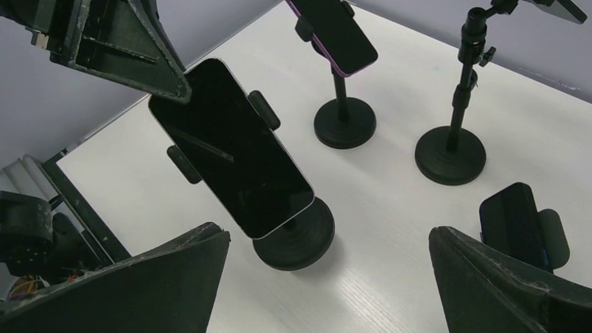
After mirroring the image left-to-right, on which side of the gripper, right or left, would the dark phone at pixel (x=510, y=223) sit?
left
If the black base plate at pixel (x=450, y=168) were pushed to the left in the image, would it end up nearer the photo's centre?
yes
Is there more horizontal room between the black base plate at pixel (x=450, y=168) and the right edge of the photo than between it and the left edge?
no
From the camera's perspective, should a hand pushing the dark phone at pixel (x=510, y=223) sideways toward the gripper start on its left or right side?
right
